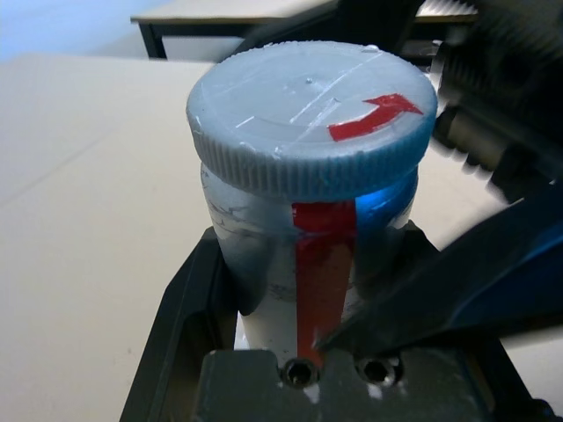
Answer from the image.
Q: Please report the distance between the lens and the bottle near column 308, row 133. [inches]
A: Around 2.5 in
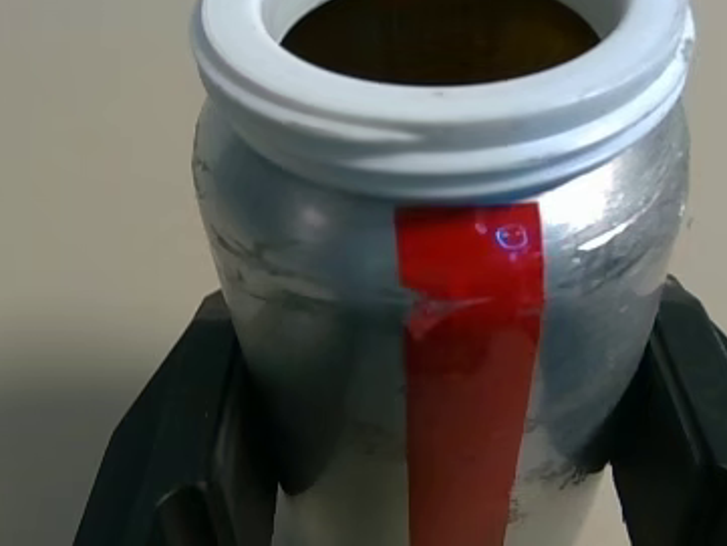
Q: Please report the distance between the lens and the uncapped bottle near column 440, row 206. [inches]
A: Around 2.6 in
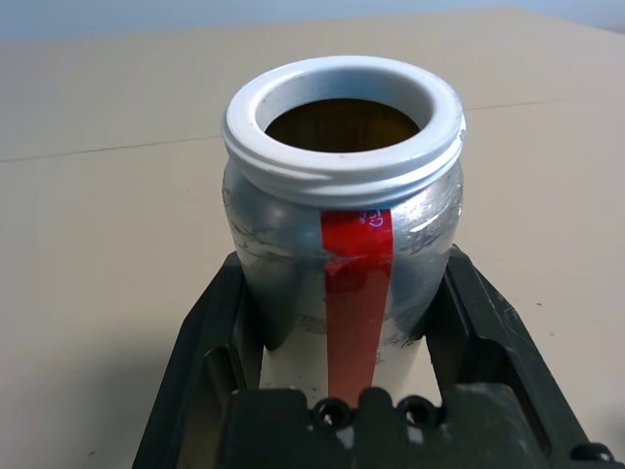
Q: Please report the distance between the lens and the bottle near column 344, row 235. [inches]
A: Around 2.6 in
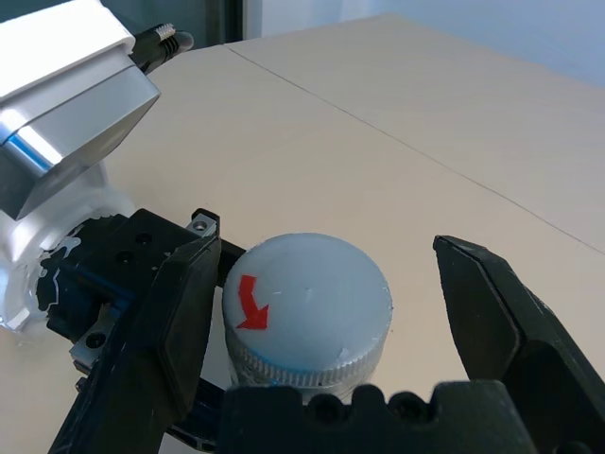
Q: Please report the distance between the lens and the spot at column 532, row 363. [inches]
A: Around 3.2 in
